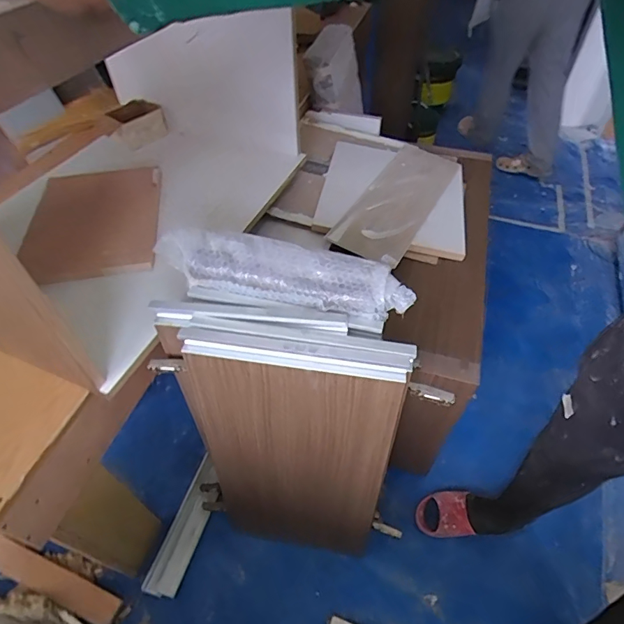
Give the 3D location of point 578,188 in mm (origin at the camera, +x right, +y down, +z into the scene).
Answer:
(1325, -617, 2129)

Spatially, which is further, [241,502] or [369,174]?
[369,174]

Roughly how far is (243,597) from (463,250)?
101.9cm

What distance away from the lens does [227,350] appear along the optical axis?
654mm

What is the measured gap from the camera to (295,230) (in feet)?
3.51

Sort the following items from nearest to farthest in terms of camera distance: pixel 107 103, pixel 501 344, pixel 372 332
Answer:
pixel 372 332 < pixel 107 103 < pixel 501 344

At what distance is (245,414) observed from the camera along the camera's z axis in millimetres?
768

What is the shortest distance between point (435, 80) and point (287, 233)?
1817 millimetres

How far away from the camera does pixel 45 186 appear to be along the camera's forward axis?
3.418 ft

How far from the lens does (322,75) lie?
4.363 ft

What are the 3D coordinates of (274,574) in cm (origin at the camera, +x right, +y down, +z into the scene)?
(-9.5, 66.6, 108.4)

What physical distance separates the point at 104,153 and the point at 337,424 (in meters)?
0.93

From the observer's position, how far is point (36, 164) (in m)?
1.30

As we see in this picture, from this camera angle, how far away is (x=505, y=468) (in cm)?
123.3

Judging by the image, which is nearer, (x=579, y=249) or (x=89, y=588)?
(x=89, y=588)

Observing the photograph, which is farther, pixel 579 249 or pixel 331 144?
pixel 579 249

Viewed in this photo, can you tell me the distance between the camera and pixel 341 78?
1.41m

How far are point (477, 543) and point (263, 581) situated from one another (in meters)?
0.56

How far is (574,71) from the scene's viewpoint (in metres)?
2.29

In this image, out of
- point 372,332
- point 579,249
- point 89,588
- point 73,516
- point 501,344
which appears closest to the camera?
point 372,332

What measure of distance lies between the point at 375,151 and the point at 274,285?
806 mm

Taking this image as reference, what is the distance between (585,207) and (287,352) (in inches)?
79.61

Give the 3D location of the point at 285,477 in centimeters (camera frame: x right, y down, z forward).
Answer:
(-5.5, 34.8, 90.1)
